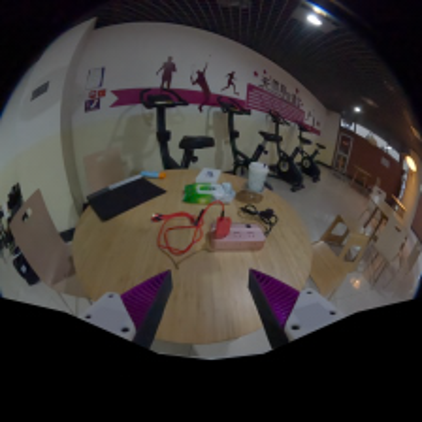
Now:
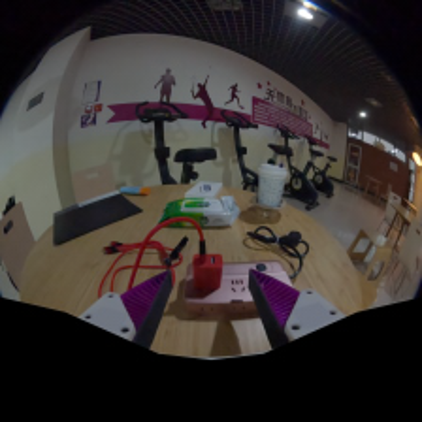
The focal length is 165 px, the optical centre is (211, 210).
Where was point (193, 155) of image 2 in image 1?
[194, 143]
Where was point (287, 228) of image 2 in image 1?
[265, 206]
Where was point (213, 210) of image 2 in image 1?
[218, 192]
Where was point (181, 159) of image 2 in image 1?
[184, 146]
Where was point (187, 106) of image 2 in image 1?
[185, 91]
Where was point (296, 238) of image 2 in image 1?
[270, 213]
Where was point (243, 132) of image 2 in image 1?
[237, 118]
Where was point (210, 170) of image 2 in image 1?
[203, 150]
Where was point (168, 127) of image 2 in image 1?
[169, 112]
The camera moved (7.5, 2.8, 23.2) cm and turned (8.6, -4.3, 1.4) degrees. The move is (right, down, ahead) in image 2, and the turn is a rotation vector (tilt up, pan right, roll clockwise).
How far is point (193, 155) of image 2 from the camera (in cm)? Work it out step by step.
Match in image 1: (194, 143)
Lens distortion: too large to triangulate
Estimated depth ~ 100.2 cm
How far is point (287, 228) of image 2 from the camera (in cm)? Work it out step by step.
Match in image 1: (265, 206)
Lens distortion: too large to triangulate
Estimated depth ~ 42.8 cm
